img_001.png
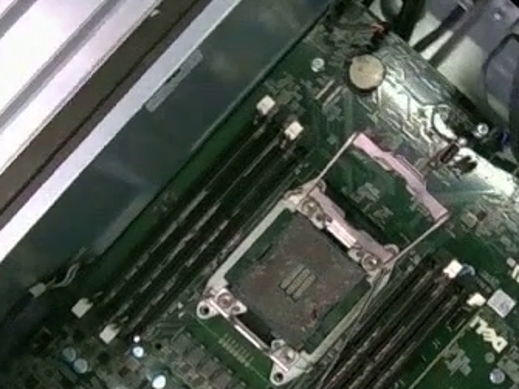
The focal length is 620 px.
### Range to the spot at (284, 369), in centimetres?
Approx. 33.6 cm.

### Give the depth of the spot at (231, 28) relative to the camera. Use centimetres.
Approx. 21.9 cm.

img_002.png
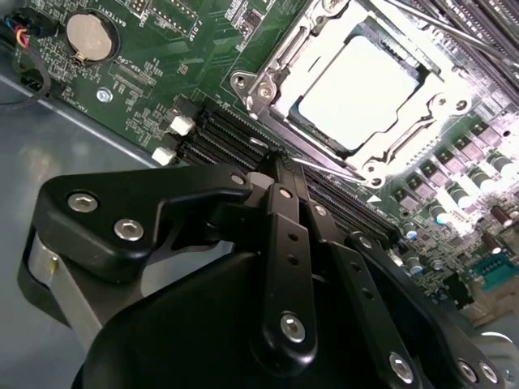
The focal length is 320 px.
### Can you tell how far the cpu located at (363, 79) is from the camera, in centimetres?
Approx. 14.8 cm.

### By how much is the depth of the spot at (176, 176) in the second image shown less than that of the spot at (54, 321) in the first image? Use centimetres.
25.1 cm.

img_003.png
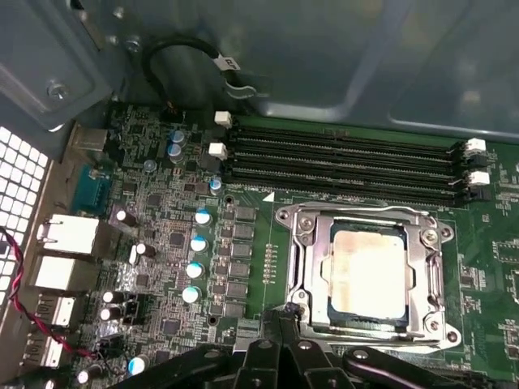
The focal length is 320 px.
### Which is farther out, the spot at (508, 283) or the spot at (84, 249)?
The spot at (508, 283).

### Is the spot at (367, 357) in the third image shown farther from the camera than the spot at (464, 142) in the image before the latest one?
Nope.

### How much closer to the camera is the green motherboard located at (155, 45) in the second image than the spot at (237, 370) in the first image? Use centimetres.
19.1 cm.

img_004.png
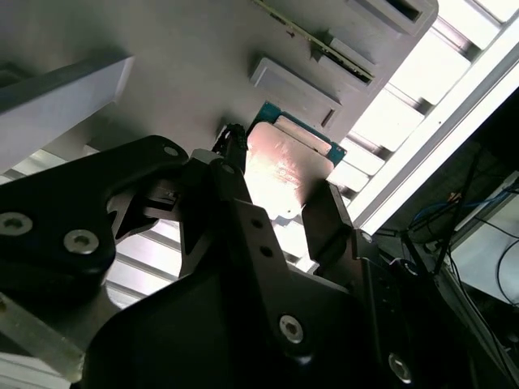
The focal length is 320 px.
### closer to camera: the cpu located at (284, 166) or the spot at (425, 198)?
The cpu located at (284, 166).

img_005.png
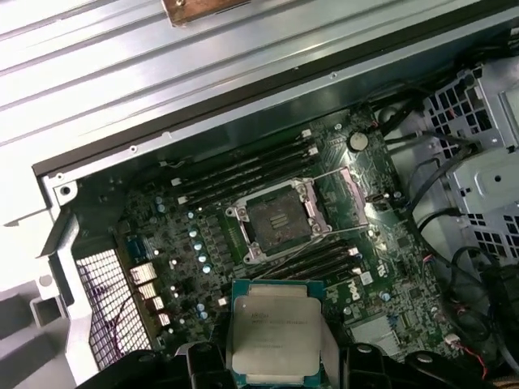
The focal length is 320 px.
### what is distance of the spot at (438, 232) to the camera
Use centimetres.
Approx. 37.4 cm.

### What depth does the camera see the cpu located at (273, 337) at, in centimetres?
Approx. 15.5 cm.

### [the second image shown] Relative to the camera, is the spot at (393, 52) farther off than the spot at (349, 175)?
Nope.

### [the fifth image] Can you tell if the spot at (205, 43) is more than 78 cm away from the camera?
Nope.

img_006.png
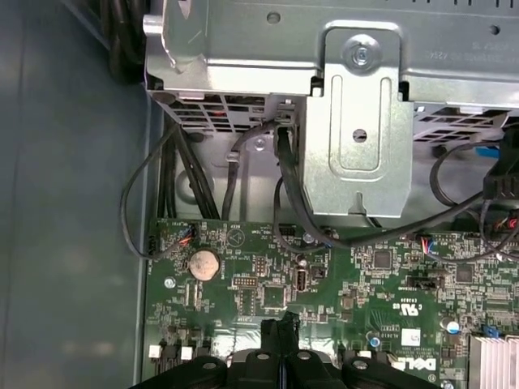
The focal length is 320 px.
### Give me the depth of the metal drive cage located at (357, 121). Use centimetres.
Approx. 14.2 cm.

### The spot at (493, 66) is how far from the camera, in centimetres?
Approx. 14.4 cm.

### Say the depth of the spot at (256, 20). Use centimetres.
Approx. 14.3 cm.

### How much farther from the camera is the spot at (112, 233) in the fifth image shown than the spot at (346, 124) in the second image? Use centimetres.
15.9 cm.

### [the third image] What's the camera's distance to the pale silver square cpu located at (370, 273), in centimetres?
Approx. 17.2 cm.

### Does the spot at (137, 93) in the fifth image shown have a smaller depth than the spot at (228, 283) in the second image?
Nope.

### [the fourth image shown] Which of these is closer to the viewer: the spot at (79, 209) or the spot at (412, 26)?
The spot at (79, 209).

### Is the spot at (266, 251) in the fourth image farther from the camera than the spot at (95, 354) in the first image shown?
Nope.

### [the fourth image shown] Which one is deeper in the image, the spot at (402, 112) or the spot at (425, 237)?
The spot at (425, 237).

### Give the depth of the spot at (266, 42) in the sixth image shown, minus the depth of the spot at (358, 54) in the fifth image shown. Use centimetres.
-6.5 cm.

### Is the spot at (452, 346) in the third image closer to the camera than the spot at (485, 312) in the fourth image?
Yep.

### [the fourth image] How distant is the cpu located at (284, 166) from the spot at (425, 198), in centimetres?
Approx. 126.2 cm.

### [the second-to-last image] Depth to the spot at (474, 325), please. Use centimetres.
Approx. 35.3 cm.

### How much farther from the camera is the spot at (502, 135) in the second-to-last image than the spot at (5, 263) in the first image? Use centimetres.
7.4 cm.

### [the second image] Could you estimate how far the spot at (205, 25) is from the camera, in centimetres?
Approx. 14.6 cm.

